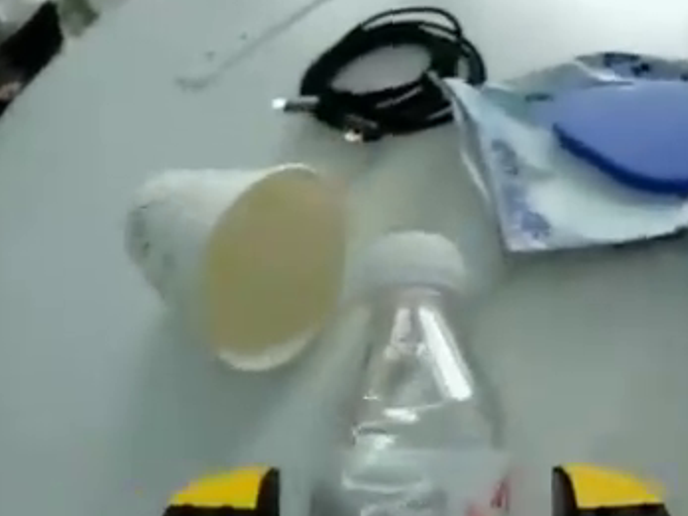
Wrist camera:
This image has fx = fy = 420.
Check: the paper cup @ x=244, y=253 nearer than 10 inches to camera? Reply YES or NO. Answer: YES
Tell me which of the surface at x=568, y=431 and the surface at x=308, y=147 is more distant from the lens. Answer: The surface at x=308, y=147
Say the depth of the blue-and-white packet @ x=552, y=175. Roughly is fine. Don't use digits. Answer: Six inches
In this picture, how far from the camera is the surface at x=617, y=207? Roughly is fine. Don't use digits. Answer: Six inches
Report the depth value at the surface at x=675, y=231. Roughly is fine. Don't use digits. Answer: Five inches
